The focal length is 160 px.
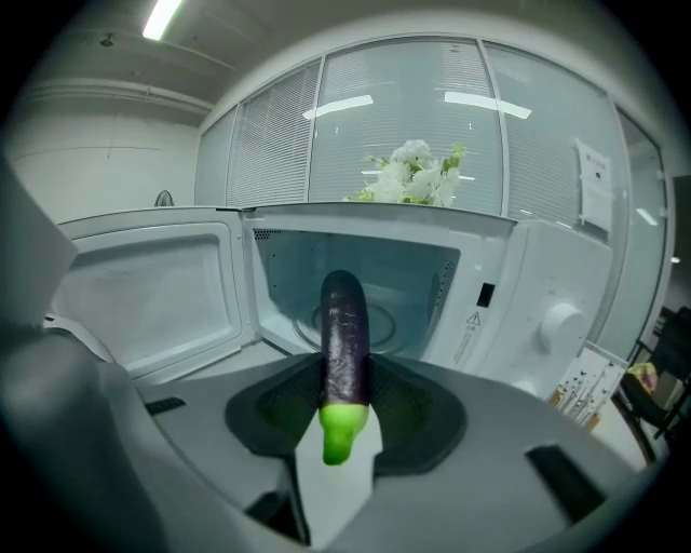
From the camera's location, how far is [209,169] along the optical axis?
4.787ft

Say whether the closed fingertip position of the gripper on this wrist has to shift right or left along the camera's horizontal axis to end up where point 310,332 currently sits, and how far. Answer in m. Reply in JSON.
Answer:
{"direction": "left", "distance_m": 0.057}

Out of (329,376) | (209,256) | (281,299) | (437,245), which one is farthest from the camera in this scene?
(281,299)

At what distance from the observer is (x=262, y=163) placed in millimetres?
1073

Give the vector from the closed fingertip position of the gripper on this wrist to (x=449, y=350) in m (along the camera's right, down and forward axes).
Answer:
(0.114, 0.026, 0.037)

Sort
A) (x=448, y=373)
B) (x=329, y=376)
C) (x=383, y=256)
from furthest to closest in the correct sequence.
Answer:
(x=383, y=256), (x=329, y=376), (x=448, y=373)

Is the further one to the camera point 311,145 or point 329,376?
point 311,145

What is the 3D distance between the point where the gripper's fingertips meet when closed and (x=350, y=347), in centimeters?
1.1

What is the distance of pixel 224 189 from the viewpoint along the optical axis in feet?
4.46

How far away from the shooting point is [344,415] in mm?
92

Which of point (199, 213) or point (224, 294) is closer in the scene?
point (199, 213)

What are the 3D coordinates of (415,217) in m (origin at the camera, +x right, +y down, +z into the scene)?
(0.061, -0.050, 0.133)

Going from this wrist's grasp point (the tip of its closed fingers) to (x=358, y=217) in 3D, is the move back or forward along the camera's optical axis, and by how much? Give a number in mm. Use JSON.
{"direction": "forward", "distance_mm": 49}

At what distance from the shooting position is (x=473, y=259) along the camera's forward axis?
0.389 feet

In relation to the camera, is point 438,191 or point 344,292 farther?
point 438,191

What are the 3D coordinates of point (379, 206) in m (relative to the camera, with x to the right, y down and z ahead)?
(0.031, -0.064, 0.144)

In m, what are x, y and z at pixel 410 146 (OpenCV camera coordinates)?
(0.092, -0.183, 0.187)

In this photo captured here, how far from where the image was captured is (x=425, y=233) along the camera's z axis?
13.2 cm

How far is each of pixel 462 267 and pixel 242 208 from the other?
292mm

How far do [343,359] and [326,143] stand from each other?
1.13 m

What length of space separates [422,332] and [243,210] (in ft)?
1.25

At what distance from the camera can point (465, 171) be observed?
1.911 ft

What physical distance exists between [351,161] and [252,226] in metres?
0.81

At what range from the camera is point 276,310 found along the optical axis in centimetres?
32.0

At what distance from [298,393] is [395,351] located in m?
0.20

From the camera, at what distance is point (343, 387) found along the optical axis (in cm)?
9.9

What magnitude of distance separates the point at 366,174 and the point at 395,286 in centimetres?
66.7
